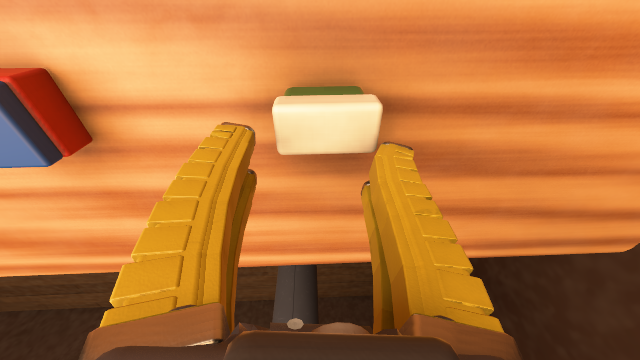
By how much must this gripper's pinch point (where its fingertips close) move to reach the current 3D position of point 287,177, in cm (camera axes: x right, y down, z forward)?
(-2.5, 0.5, 6.9)

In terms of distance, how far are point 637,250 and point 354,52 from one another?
0.829 m

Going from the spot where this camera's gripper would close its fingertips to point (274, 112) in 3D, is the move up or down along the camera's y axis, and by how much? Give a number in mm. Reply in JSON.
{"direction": "up", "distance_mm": 29}

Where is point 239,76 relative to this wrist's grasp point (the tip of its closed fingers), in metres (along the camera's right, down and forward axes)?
(-0.051, -0.064, 0.015)

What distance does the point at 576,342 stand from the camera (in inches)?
26.13

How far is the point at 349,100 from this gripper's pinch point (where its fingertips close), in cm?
4.5

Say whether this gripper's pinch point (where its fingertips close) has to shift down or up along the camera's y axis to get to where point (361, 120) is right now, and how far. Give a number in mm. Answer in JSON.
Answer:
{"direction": "up", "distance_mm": 26}

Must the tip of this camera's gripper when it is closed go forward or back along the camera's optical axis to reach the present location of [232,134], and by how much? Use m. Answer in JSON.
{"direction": "back", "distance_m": 0.026}

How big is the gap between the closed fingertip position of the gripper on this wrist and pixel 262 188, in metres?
0.092

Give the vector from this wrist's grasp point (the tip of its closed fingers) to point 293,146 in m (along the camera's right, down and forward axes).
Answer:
(-0.011, -0.013, -0.007)

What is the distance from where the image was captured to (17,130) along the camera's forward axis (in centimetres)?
13.8

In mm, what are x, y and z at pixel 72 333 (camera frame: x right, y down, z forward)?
(-1992, 1235, 1891)

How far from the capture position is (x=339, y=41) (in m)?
0.151

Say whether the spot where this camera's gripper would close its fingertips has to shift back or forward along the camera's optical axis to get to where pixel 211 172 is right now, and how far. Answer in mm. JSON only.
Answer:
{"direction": "back", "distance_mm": 52}

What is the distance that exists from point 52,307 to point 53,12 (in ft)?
10.156

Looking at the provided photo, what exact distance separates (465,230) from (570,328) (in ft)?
2.559

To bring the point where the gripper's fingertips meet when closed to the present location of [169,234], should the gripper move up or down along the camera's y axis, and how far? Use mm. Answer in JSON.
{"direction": "down", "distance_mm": 23}

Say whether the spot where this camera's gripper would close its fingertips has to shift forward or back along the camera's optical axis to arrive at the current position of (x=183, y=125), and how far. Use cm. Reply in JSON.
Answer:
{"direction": "forward", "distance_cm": 3.5}

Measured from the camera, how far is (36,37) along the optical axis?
143 mm

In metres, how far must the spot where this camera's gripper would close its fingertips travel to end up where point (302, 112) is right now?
0.035
